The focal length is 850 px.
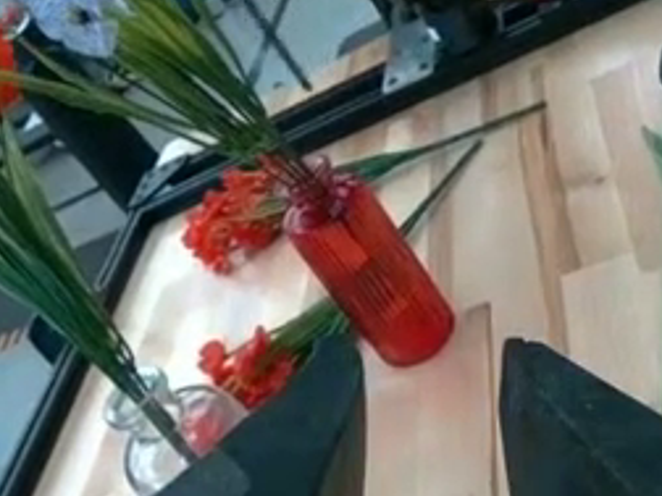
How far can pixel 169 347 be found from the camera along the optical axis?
67.1 centimetres

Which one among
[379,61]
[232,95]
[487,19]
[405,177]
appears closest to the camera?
[232,95]

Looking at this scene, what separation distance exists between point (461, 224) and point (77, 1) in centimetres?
33.4

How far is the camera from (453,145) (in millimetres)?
657

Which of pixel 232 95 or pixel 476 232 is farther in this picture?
pixel 476 232

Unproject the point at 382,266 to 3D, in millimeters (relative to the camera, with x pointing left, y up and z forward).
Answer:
(-28, -10, 468)

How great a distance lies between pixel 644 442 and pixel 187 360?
584mm

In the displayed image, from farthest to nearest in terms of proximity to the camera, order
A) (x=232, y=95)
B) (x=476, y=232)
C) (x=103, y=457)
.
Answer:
(x=103, y=457) > (x=476, y=232) > (x=232, y=95)

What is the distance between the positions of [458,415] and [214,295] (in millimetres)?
293

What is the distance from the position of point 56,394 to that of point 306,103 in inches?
13.84

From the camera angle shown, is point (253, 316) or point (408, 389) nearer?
point (408, 389)

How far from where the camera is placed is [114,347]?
0.391 m

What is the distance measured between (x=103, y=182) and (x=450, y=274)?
132.9 cm

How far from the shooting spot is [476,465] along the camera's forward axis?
42.2 centimetres

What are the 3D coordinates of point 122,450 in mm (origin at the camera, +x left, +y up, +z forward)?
(146, -141, 604)

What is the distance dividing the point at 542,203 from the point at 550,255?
2.09 inches

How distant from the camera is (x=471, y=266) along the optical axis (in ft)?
1.764

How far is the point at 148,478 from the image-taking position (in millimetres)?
401

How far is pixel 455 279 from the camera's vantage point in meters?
0.537

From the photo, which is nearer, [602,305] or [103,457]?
[602,305]

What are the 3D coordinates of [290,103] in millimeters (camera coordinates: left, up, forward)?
(41, 148, 871)

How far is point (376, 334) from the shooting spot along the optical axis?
49.1cm

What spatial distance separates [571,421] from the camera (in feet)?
0.264
